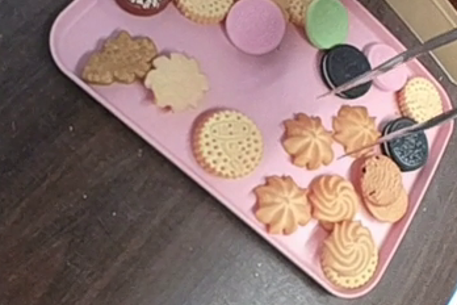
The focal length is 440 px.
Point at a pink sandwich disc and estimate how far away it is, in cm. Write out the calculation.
Position in the image: (255, 24)
Opposite edges: (229, 12), (282, 38)
Size in pixels = √((282 − 229)² + (38 − 12)²) = 59 px
Real size ≈ 4.5 cm
Distance = focal length × real size / size in pixels = 440 × 4.5 / 59 = 33.6 cm
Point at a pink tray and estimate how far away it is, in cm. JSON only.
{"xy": [275, 86], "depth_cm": 32.9}
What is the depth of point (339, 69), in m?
0.333
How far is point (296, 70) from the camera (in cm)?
33.6
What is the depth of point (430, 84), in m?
0.356
